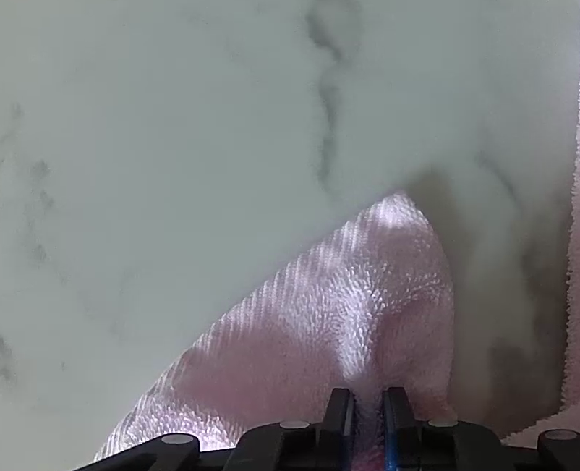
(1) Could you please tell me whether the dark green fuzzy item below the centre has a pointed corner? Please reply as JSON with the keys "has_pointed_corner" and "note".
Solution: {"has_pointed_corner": true, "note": "The fuzzy item is light pink, not dark green."}
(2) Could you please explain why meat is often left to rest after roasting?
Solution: Resting helps the meat keep more of its juices when it is sliced.
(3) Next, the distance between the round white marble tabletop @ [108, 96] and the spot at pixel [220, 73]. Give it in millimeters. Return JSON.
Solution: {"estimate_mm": 46}
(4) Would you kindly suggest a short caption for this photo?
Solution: Gripper over a pink towel on marble
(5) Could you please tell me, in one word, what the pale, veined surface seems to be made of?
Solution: Marble
